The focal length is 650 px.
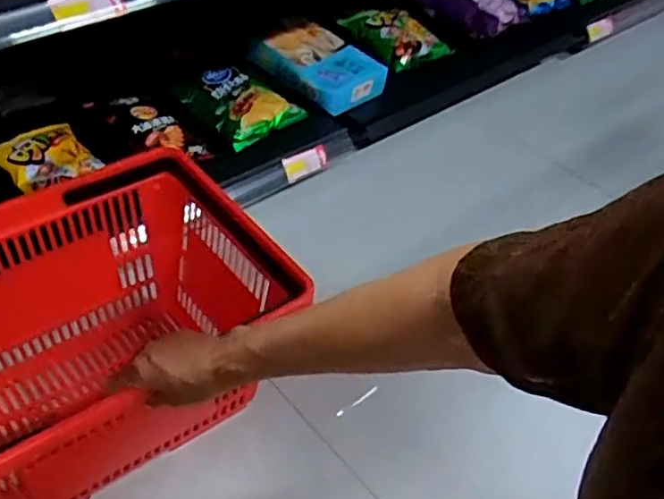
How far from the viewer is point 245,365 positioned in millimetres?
548

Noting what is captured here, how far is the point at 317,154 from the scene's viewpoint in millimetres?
1171

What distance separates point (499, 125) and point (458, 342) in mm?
1185

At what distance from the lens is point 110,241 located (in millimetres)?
878

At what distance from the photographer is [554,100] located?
1.619 m

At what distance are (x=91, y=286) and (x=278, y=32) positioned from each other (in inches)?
24.17

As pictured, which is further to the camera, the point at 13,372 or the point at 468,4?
the point at 468,4

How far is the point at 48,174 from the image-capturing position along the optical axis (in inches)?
37.62

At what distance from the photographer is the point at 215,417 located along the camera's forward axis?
82.9 cm

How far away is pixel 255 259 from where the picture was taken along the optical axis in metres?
0.770

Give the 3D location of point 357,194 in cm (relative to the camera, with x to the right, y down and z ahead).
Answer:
(4.2, -9.7, 121.0)

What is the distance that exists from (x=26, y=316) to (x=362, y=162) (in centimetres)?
64.7

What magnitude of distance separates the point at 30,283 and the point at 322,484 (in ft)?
1.544

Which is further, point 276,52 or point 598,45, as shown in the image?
point 598,45

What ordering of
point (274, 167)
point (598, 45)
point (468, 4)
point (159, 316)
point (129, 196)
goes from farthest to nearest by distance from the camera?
1. point (598, 45)
2. point (468, 4)
3. point (274, 167)
4. point (159, 316)
5. point (129, 196)

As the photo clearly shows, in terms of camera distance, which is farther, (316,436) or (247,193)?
(247,193)

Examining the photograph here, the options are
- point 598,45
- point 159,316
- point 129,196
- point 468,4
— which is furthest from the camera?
point 598,45

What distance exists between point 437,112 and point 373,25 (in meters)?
0.224

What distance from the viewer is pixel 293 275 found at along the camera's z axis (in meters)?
0.728

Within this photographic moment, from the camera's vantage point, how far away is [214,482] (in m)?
0.830

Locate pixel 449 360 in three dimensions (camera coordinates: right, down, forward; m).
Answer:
(0.086, 0.083, 0.481)

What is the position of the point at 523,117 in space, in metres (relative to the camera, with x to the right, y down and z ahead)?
(0.433, -0.296, 1.595)

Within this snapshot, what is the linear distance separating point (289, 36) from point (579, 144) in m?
0.875
